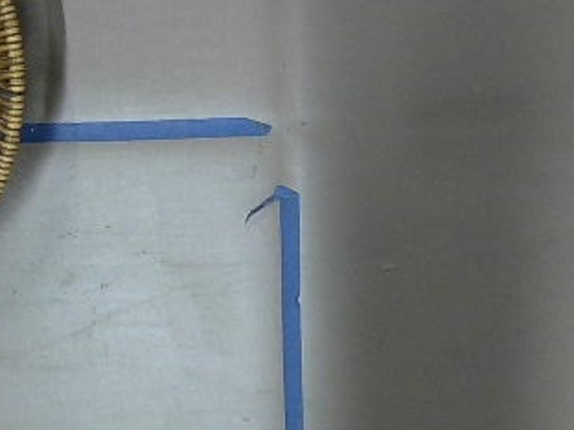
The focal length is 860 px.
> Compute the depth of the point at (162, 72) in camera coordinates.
The depth is 0.423 m.
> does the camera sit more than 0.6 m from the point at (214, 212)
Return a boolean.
false
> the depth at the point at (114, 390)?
Roughly 0.459 m from the viewpoint.
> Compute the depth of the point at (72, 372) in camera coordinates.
Depth: 0.459 m.
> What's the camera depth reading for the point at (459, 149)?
That's 0.423 m.
